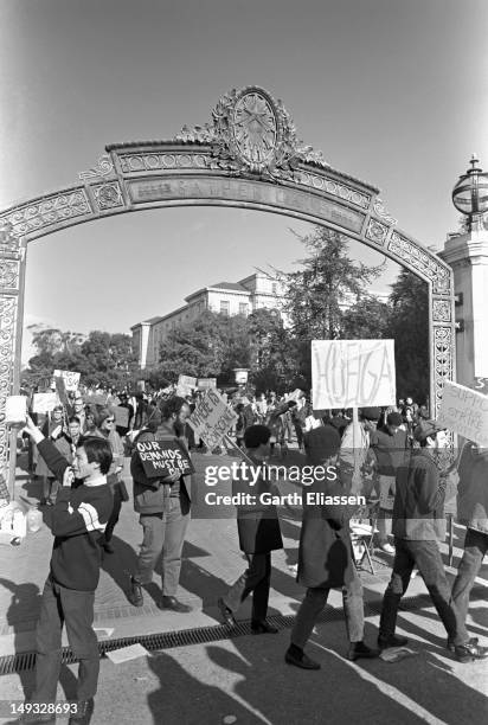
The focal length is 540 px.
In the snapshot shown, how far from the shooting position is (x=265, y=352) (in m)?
32.4

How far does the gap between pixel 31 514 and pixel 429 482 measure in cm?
330

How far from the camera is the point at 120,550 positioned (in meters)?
6.96

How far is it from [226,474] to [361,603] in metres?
1.86

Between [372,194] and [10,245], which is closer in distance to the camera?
[10,245]

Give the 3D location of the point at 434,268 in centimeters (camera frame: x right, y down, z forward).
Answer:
(353, -175, 1010)

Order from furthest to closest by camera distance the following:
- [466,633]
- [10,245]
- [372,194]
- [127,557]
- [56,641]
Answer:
[372,194], [10,245], [127,557], [466,633], [56,641]

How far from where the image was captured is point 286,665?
156 inches

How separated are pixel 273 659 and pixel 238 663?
269 millimetres

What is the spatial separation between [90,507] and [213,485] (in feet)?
8.22

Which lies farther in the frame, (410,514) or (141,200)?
(141,200)

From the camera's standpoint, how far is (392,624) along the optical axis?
13.7 ft

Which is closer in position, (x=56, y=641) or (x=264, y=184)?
(x=56, y=641)

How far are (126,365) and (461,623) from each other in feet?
217

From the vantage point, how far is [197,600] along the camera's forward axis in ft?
17.4

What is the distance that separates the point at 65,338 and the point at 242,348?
2302 centimetres

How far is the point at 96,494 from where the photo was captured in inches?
129

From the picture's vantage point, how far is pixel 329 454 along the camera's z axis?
13.4 ft

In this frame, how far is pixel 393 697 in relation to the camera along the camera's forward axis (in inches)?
139

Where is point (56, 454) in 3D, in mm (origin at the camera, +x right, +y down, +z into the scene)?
(-1237, 605, 3590)

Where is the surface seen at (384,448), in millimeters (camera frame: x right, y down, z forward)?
(1886, 1154, 7320)

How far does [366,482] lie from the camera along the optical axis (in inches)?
296

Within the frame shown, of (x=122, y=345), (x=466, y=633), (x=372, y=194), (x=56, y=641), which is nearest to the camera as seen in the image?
(x=56, y=641)
